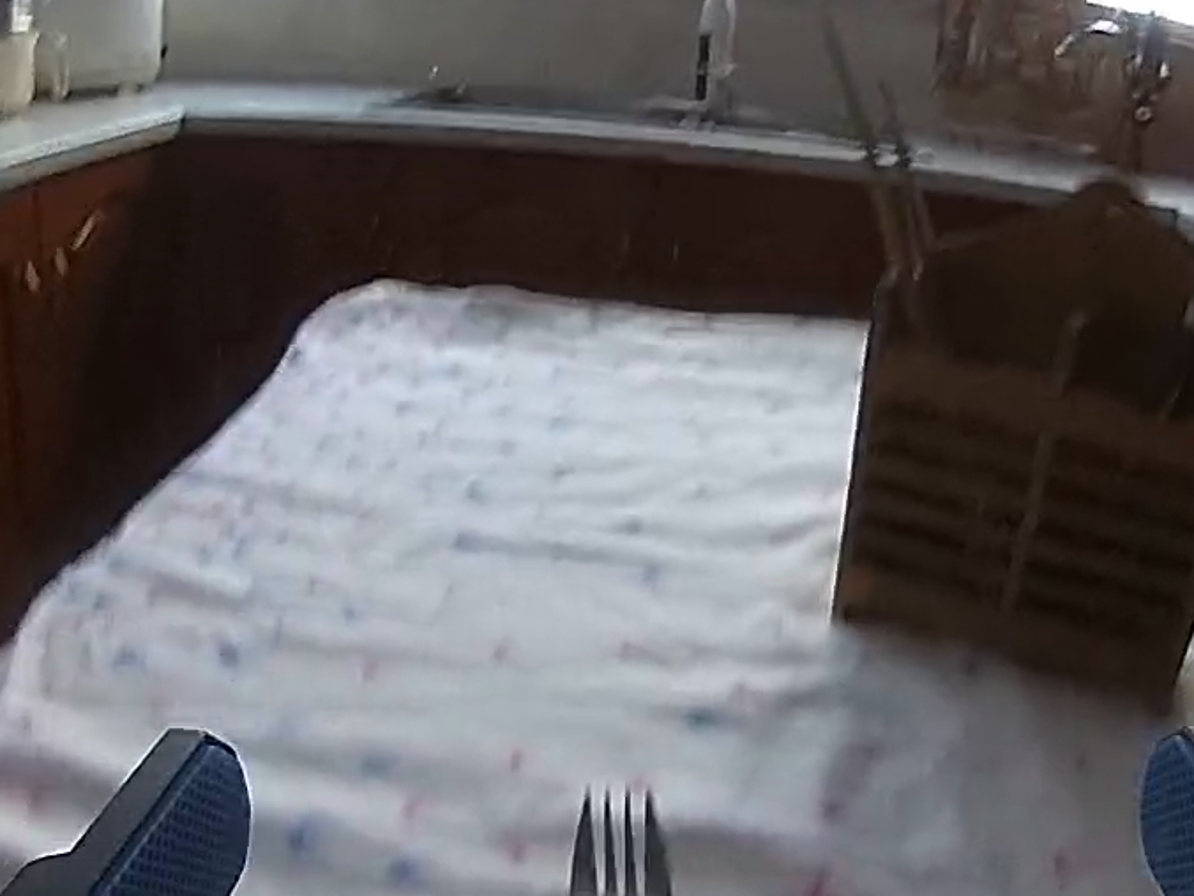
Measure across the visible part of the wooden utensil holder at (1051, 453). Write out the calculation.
True size ≈ 18.6 cm
Edges: (961, 642), (1083, 188)
Size in the image = sqrt((1083 - 961)^2 + (642 - 188)^2) = 470 px
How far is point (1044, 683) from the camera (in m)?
0.395
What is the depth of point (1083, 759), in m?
0.355
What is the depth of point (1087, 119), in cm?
172.7
